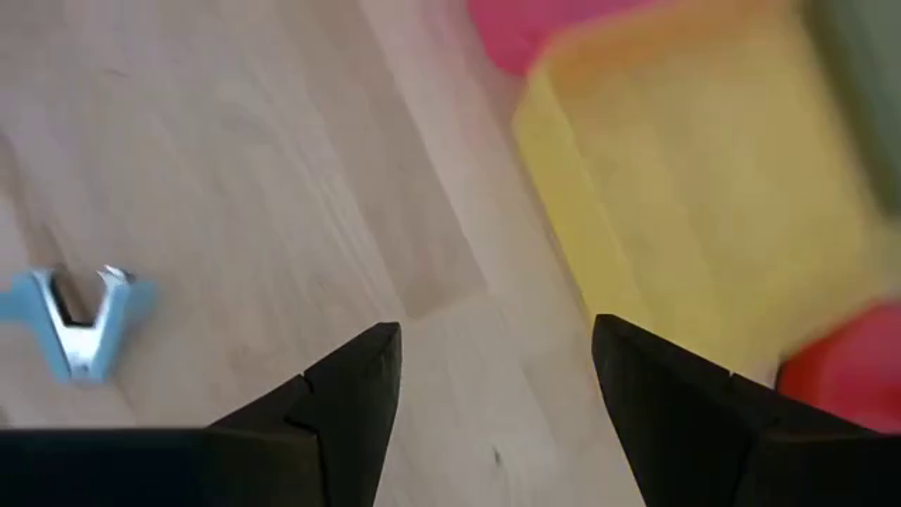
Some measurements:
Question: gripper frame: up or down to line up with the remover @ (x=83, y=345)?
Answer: down

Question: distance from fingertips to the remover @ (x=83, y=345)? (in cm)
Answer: 20.1

